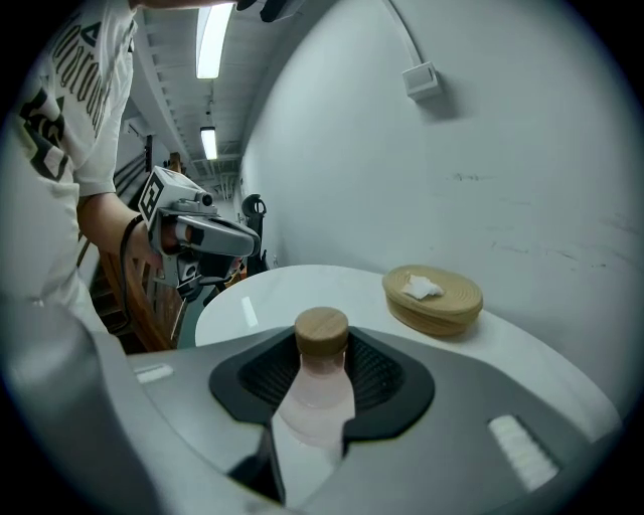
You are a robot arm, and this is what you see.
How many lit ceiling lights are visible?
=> Two lights
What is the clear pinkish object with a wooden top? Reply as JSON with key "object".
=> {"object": "bottle"}
Could you figure out which of the spot seen at [432, 299] and the small bottle seen at [320, 387] is farther away?
=> spot seen at [432, 299]
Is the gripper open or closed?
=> The gripper is closed around a bottle.
Which object lies further away from the lens, point [194, 313] or point [462, 252]?
=> point [194, 313]
